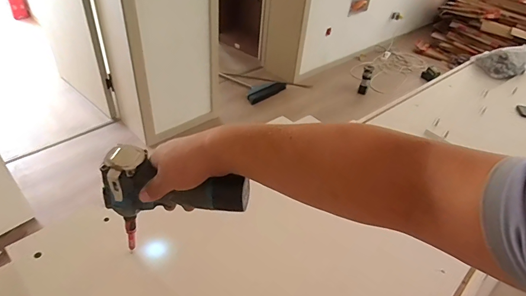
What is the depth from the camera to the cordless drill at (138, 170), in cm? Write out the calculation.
Edges: (102, 195), (249, 195)
Real size parallel to the image plane ≈ 21.5 cm
Apparent size = 249 - 102 = 147 px
Focal length ≈ 350 px
Depth = focal length · real size / apparent size = 350 · 21.5 / 147 = 51.2 cm
